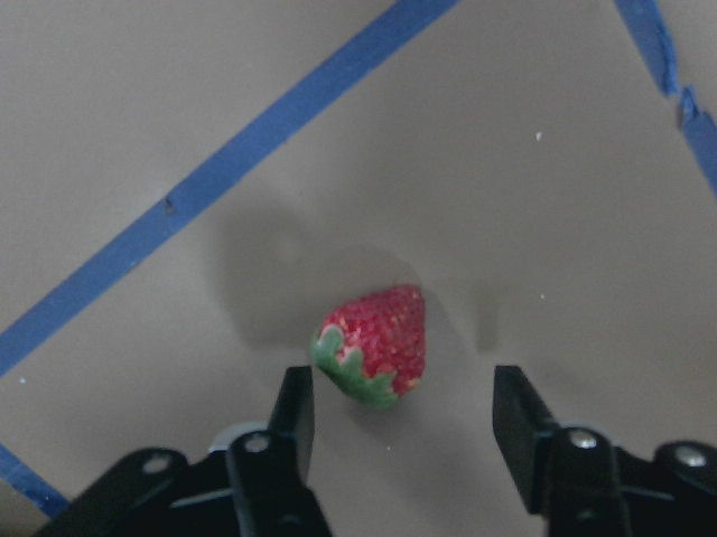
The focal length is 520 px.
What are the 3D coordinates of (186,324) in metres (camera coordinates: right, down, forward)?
(-0.055, 0.018, 0.160)

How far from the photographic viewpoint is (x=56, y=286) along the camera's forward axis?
0.502 ft

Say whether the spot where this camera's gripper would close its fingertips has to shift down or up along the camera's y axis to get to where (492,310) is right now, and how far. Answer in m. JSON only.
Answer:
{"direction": "up", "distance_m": 0.025}

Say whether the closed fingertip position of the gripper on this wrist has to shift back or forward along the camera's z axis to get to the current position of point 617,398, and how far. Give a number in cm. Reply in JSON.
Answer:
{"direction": "forward", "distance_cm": 2.3}

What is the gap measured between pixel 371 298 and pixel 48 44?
0.108m

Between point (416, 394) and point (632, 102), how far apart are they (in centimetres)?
11.1

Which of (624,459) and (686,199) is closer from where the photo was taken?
(624,459)

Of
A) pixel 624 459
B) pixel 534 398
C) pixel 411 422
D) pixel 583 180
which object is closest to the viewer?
pixel 624 459

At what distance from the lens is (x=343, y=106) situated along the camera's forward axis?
0.145 meters

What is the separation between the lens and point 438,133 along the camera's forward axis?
15.0 cm

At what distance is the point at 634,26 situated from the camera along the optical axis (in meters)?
0.145

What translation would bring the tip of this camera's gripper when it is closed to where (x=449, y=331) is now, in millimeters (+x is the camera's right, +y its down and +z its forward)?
(15, -18, 9)

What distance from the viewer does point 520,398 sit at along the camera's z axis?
13.1cm

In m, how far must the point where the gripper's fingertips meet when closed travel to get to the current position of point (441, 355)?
0.020

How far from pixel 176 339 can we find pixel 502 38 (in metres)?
0.129

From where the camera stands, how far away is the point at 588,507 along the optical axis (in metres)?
0.081

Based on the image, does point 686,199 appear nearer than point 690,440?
Yes

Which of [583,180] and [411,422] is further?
[411,422]

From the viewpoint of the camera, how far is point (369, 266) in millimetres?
160

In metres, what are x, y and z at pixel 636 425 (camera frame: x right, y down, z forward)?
(0.096, 0.057, 0.186)

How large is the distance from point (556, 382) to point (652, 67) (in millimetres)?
102

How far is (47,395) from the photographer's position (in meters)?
0.163

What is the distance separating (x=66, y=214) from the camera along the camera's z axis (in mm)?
147

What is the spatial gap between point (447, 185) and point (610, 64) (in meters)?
0.056

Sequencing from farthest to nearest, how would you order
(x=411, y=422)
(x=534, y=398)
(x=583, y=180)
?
1. (x=411, y=422)
2. (x=583, y=180)
3. (x=534, y=398)

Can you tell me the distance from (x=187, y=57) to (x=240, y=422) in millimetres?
112

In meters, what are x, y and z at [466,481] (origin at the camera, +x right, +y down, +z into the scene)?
(0.035, 0.077, 0.187)
